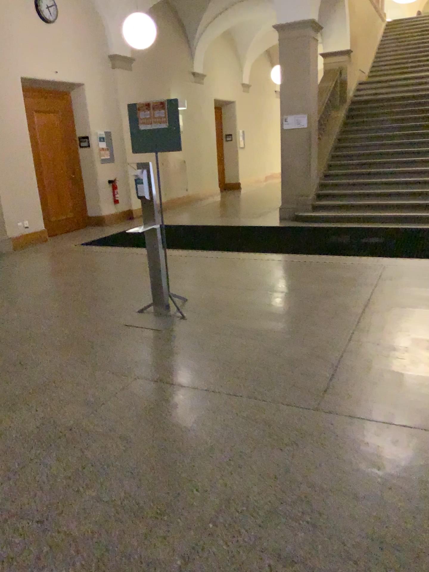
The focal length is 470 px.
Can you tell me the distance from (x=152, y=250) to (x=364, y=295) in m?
2.01

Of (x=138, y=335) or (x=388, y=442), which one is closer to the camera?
(x=388, y=442)

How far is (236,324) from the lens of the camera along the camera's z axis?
153 inches

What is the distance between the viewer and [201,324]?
394 centimetres

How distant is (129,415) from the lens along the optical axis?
105 inches

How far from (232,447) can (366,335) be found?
5.38 ft

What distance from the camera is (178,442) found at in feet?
7.87

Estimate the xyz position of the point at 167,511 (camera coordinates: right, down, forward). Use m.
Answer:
(-0.19, 0.96, 1.95)

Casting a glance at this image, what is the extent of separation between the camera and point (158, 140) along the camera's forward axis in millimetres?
3912

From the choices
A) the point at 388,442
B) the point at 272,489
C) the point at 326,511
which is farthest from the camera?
the point at 388,442

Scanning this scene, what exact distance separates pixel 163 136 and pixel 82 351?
1847 millimetres

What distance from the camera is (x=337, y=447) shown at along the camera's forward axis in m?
2.28

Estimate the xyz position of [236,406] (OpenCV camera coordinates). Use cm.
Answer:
(13, 72, 269)

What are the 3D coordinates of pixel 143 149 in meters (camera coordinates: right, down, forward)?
(-0.59, -1.09, 3.97)

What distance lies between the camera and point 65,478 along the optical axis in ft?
7.19

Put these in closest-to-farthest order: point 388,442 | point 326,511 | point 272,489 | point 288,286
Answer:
point 326,511 < point 272,489 < point 388,442 < point 288,286

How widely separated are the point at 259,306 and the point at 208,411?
1.73m

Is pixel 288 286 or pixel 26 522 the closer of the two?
pixel 26 522

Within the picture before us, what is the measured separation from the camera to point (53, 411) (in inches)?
109

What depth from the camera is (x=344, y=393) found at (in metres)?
2.75

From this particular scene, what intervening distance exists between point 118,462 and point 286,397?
102cm

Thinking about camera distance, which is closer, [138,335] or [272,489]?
[272,489]

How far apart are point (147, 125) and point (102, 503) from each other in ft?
9.54
